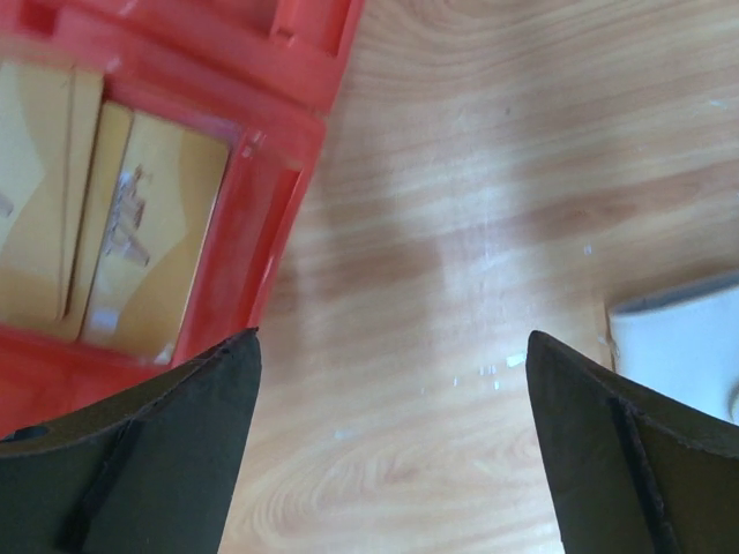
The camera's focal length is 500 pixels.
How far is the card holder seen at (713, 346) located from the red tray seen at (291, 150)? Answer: approx 17.8 cm
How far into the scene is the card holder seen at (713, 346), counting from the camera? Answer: Approximately 19.0 cm.
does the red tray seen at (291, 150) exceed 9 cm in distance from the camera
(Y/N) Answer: Y
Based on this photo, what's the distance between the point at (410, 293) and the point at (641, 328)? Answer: Straight line: 9.2 cm.
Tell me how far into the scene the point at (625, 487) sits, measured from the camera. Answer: 8.3 cm, roughly.
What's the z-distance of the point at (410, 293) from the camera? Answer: Close to 19.8 cm.
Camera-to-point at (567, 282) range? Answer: Somewhere near 20.1 cm.
